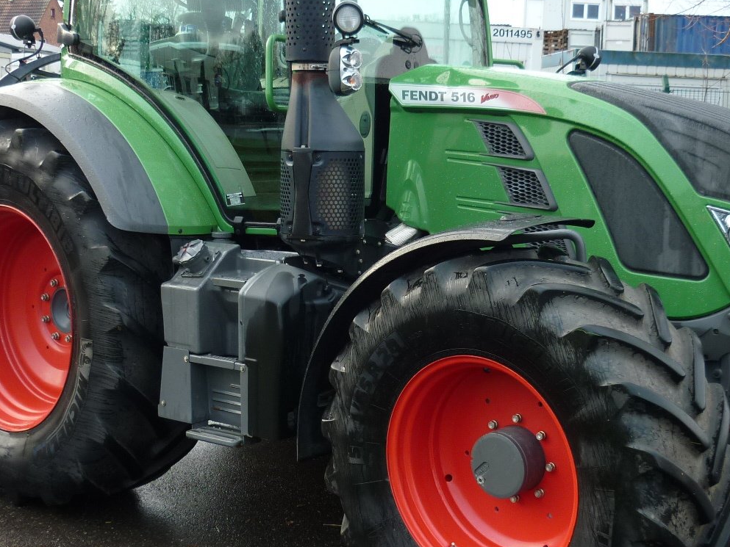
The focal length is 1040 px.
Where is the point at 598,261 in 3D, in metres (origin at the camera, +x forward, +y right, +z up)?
(3.00, 0.68, 0.04)

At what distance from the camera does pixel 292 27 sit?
3.52 metres

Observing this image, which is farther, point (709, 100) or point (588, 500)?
point (709, 100)

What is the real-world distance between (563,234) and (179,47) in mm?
1962

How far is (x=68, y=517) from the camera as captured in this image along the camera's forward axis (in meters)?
4.22

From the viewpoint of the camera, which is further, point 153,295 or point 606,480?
point 153,295

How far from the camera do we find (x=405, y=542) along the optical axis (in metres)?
3.16

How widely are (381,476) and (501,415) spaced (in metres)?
0.41

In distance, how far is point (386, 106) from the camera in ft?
12.6

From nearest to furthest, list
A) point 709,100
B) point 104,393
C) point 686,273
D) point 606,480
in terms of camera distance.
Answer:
1. point 606,480
2. point 686,273
3. point 104,393
4. point 709,100

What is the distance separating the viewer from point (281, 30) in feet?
12.7

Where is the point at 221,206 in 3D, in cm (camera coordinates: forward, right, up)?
(403, -55, 26)

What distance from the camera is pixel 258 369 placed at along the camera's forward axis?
3583 millimetres

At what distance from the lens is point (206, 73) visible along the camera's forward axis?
413 centimetres

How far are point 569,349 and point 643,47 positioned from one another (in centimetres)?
1885

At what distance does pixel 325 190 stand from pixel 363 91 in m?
0.47

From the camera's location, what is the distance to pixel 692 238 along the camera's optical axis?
3265mm

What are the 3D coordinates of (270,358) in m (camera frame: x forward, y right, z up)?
(3.56, -0.32, -0.29)

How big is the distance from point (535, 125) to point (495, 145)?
0.53ft

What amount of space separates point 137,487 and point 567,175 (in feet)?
7.54

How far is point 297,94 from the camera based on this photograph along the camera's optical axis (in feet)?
11.7

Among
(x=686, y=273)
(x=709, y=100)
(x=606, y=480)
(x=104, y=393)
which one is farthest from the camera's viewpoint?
(x=709, y=100)

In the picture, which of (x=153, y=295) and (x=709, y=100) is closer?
(x=153, y=295)
